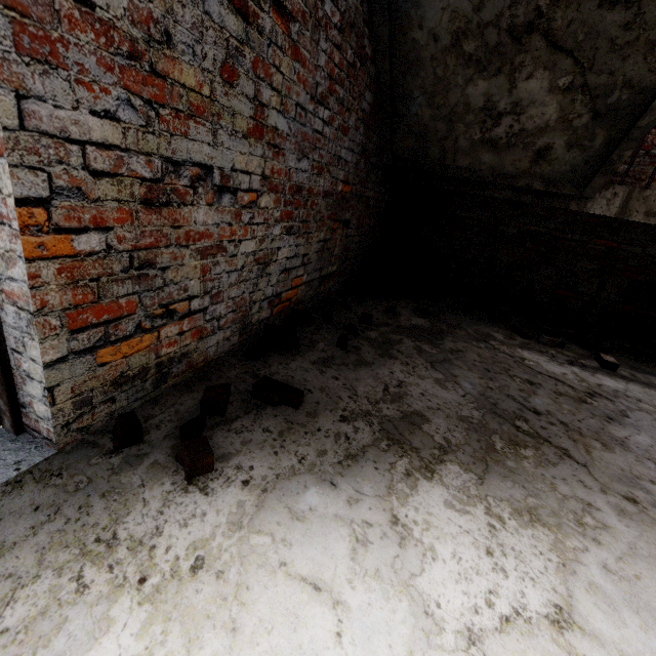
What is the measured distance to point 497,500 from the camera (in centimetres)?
153

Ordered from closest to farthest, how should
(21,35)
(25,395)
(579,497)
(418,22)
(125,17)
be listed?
(21,35) → (125,17) → (25,395) → (579,497) → (418,22)

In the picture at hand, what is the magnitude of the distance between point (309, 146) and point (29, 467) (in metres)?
2.43

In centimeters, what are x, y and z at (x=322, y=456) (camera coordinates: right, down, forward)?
(-3, 62, 158)

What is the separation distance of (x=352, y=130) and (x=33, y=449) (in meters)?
3.24

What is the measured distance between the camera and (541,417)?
2.29 meters

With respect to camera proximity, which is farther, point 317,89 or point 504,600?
point 317,89

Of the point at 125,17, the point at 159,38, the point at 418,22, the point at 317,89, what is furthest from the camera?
the point at 418,22

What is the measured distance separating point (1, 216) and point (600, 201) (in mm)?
4999

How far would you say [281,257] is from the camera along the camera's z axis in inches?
101

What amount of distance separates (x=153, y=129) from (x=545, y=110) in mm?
3392

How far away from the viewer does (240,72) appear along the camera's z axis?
5.28ft

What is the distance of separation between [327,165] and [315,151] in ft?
0.96

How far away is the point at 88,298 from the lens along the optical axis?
126 cm

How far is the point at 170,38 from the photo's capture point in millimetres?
1244

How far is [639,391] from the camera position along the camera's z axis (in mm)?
3064

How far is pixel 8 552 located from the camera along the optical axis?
99cm

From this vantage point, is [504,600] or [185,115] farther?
[185,115]

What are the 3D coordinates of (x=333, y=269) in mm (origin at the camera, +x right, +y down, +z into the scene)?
(65, -682, 3795)

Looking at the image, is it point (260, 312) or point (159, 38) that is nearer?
point (159, 38)

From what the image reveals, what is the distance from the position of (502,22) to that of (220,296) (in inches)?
118

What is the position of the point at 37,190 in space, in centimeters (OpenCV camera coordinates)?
(-90, -42, 101)

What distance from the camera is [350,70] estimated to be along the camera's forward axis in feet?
8.71
